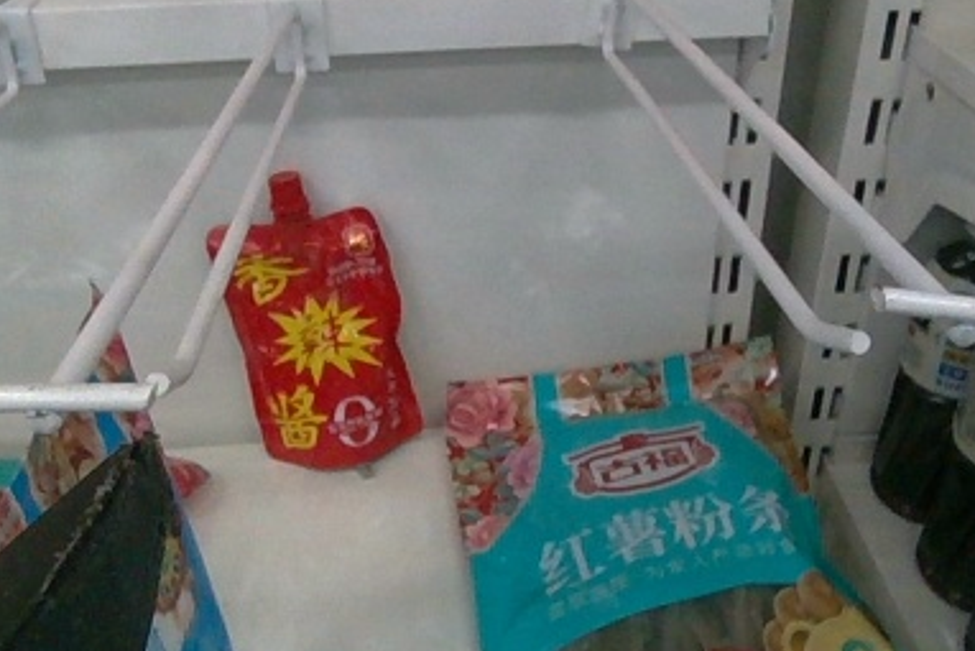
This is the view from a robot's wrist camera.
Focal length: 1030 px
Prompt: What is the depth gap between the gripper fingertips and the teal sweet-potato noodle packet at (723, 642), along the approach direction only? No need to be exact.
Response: 0.21 meters

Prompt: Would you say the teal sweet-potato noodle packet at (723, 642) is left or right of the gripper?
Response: right

